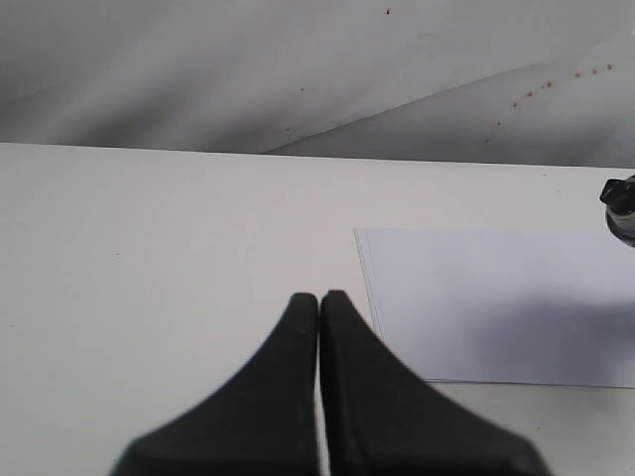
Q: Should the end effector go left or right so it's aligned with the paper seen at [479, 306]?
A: right
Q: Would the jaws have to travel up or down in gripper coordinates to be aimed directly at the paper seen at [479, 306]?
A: down
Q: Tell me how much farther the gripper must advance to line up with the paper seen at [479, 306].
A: ~11.2 inches
